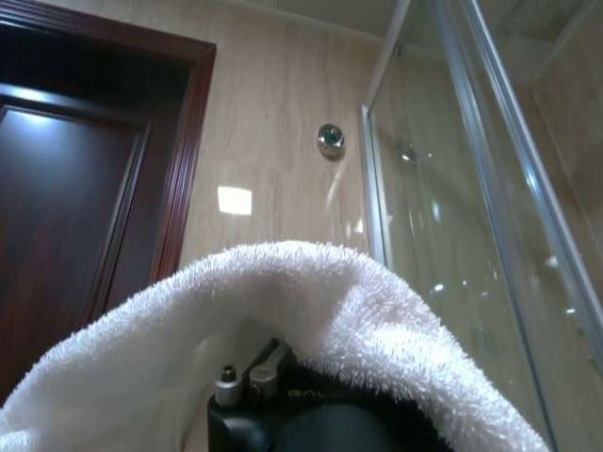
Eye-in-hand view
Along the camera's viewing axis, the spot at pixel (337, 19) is 122.4 centimetres out.
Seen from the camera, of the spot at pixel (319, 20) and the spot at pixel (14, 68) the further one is the spot at pixel (319, 20).
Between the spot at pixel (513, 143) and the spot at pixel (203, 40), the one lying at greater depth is the spot at pixel (203, 40).
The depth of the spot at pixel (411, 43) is 87.5 centimetres.
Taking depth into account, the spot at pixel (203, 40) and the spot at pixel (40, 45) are 48.1 centimetres apart.
